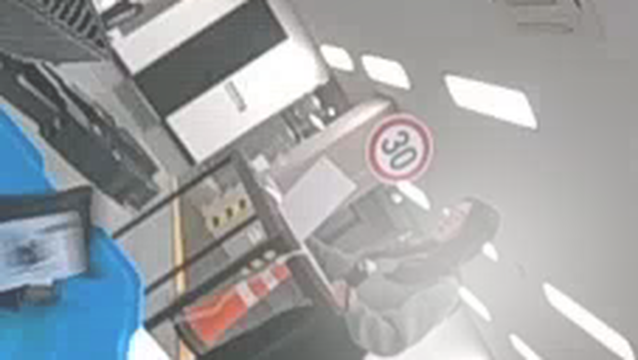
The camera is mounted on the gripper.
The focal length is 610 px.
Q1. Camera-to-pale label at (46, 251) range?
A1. 1.7 feet

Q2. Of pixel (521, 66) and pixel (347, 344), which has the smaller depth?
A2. pixel (347, 344)

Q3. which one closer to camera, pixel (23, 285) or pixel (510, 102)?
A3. pixel (23, 285)

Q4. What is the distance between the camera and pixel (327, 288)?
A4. 6.1 feet

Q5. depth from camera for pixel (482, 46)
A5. 13.5 feet

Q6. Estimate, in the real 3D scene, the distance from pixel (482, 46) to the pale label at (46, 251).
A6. 13.0 feet

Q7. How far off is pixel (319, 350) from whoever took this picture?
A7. 6.1 feet

